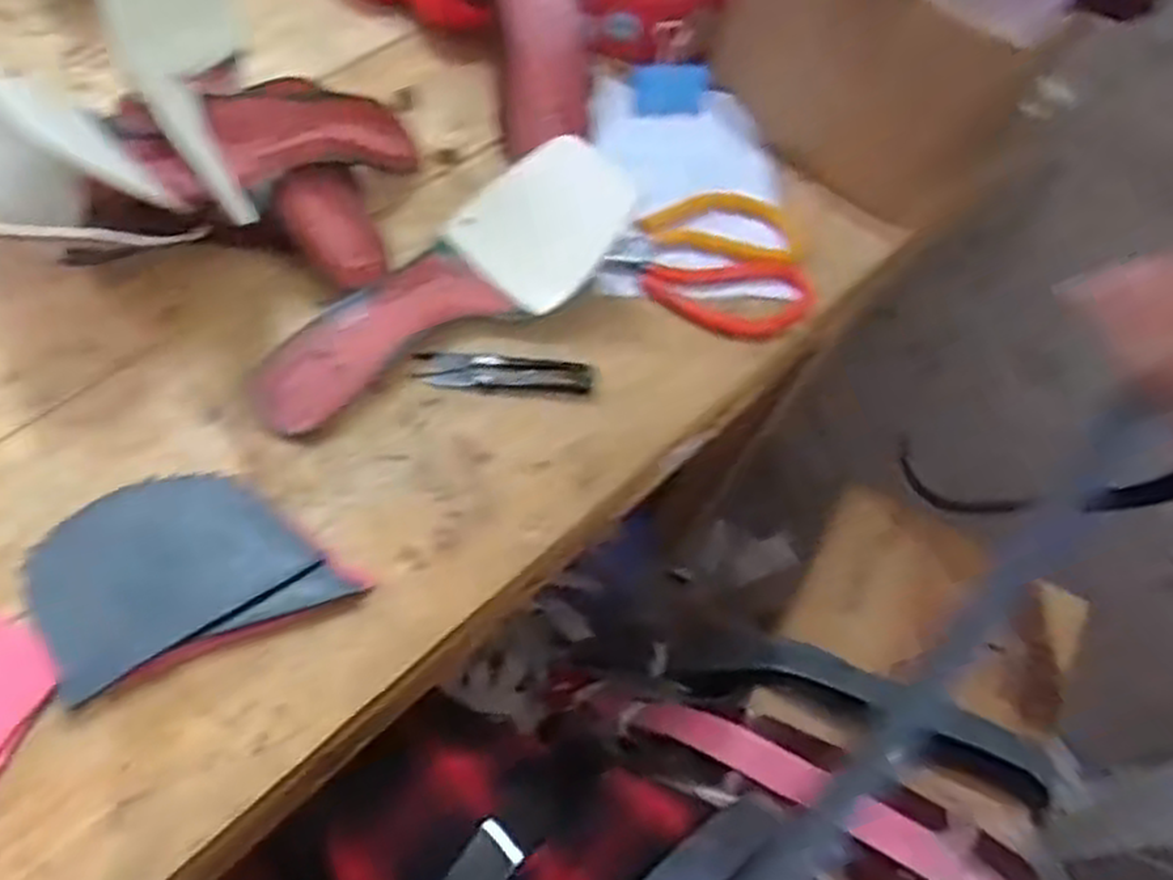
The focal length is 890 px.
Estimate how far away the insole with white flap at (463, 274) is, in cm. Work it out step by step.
Opposite edges: (280, 436), (623, 170)
True size ≈ 25.0 cm
Apparent size = √((623 − 280)² + (436 − 170)²) = 434 px
Distance from the camera = focal length × true size ÷ apparent size = 890 × 25.0 ÷ 434 = 51.3 cm
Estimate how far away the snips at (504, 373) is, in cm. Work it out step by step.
Opposite edges: (416, 370), (595, 377)
True size ≈ 10.6 cm
Apparent size = √((595 − 416)² + (377 − 370)²) = 179 px
Distance from the camera = focal length × true size ÷ apparent size = 890 × 10.6 ÷ 179 = 52.7 cm
